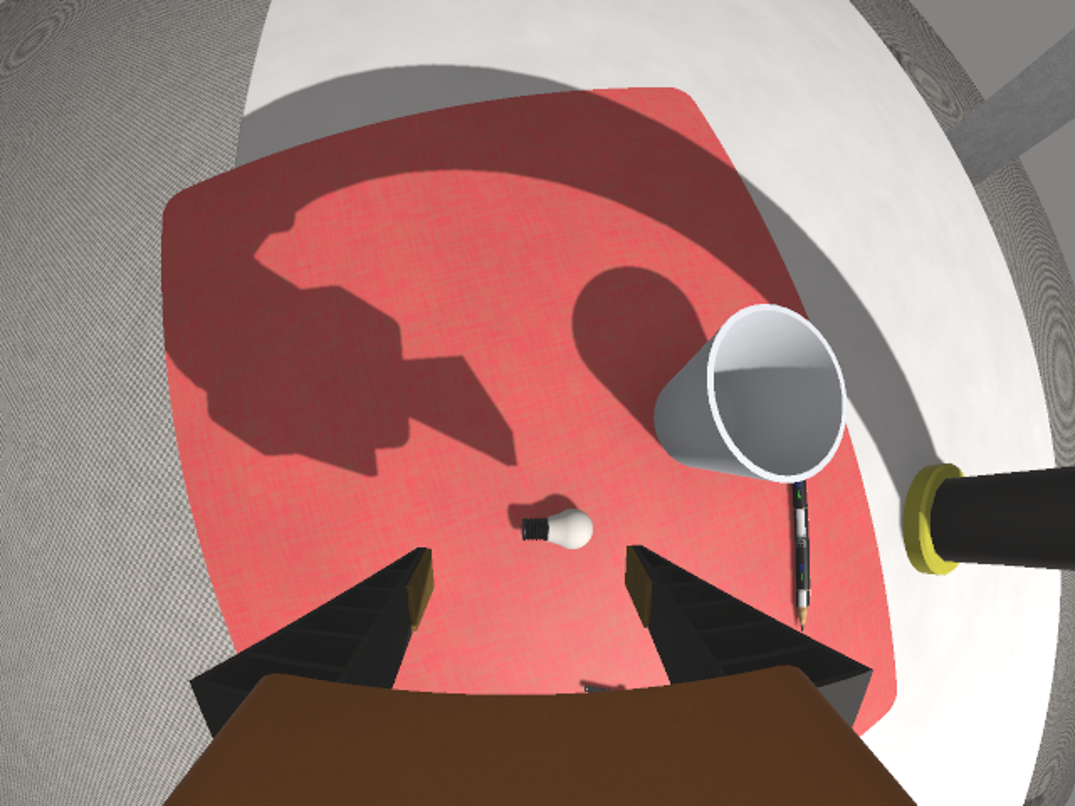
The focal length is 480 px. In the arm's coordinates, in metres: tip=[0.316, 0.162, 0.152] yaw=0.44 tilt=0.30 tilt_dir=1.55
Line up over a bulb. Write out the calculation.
Bulb: at (560, 529)
Going straight down, the gripper lands at: (508, 544)
Gap right in the image ~ 0.024 m
Gap up in the image ~ 0.009 m
Image right, in the arm's axes = (cos(yaw), sin(yaw)) = (cos(0.44), sin(0.44)) = (0.905, 0.426)
Image up, in the arm's axes = (-sin(yaw), cos(yaw)) = (-0.426, 0.905)
Move = gap right * image right + gap up * image up = 0.024 * (0.905, 0.426) + 0.009 * (-0.426, 0.905) = (0.018, 0.018) m
Goal = tip + move = (0.316, 0.162) + (0.018, 0.018) = (0.334, 0.180) m
Distance to move = sqrt(0.018**2 + 0.018**2) = 0.025 m
Already lined up (within 0.02 m)? 0.025 >= 0.02, so no
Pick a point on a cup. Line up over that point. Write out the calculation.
Cup: at (756, 400)
Going straight down, the gripper lands at: (508, 544)
Gap right in the image ~ 0.138 m
Gap up in the image ~ 0.072 m
Image right, in the arm's axes = (cos(yaw), sin(yaw)) = (cos(0.44), sin(0.44)) = (0.905, 0.426)
Image up, in the arm's axes = (-sin(yaw), cos(yaw)) = (-0.426, 0.905)
Move = gap right * image right + gap up * image up = 0.138 * (0.905, 0.426) + 0.072 * (-0.426, 0.905) = (0.094, 0.124) m
Goal = tip + move = (0.316, 0.162) + (0.094, 0.124) = (0.410, 0.286) m
Distance to move = sqrt(0.094**2 + 0.124**2) = 0.156 m
Already lined up (within 0.02 m)? 0.156 >= 0.02, so no
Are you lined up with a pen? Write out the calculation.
Pen: at (802, 548)
Going straight down, the gripper lands at: (508, 544)
Gap right in the image ~ 0.180 m
Gap up in the image ~ -0.017 m
Image right, in the arm's axes = (cos(yaw), sin(yaw)) = (cos(0.44), sin(0.44)) = (0.905, 0.426)
Image up, in the arm's axes = (-sin(yaw), cos(yaw)) = (-0.426, 0.905)
Move = gap right * image right + gap up * image up = 0.180 * (0.905, 0.426) + (-0.017) * (-0.426, 0.905) = (0.170, 0.061) m
Goal = tip + move = (0.316, 0.162) + (0.170, 0.061) = (0.486, 0.223) m
Distance to move = sqrt(0.170**2 + 0.061**2) = 0.181 m
Lined up (within 0.02 m)? 0.181 >= 0.02, so no
